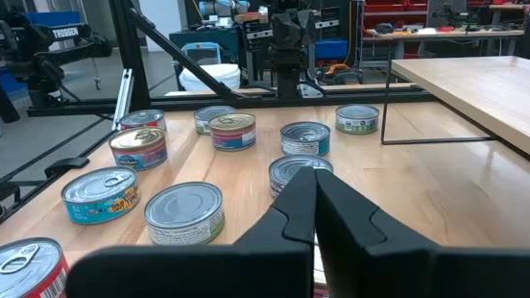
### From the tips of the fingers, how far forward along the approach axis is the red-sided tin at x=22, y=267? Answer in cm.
approximately 11.5 cm

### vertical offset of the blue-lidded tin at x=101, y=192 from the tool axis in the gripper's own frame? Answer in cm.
15.1 cm down

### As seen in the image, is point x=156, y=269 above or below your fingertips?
below

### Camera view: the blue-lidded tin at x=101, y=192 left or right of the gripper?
left

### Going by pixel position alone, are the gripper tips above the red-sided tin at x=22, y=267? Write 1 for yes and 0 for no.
1

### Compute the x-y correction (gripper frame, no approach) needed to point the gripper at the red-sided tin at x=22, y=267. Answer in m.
0.246 m left / 0.156 m down

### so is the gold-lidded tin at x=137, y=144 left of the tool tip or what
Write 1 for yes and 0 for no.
1

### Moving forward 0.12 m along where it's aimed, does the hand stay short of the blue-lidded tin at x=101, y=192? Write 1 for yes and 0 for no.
1

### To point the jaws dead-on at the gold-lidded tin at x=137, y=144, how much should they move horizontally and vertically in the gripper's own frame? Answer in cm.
24.4 cm left / 13.7 cm down

